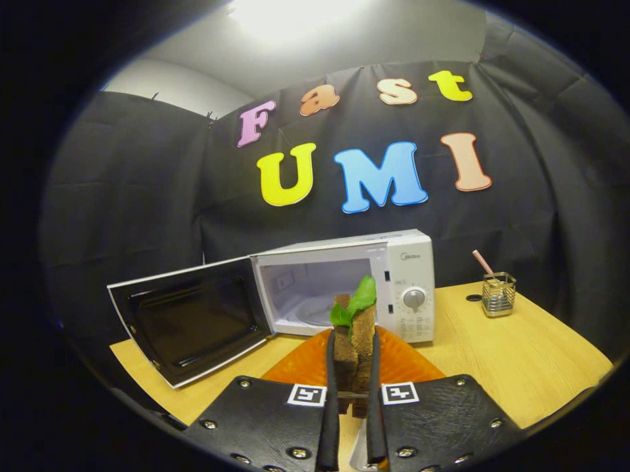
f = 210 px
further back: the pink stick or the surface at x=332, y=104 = The surface at x=332, y=104.
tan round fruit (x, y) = Not in the image.
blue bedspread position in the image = Not found.
